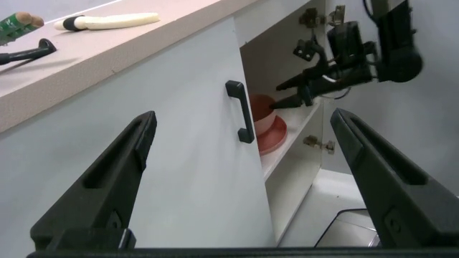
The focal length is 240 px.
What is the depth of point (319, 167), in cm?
87.6
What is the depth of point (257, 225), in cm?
48.9
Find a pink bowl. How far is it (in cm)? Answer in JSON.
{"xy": [257, 103], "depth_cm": 66.4}
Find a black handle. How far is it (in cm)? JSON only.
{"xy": [234, 86], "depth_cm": 31.3}
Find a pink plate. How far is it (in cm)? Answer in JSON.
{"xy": [271, 139], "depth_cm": 59.6}
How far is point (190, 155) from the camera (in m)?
0.287
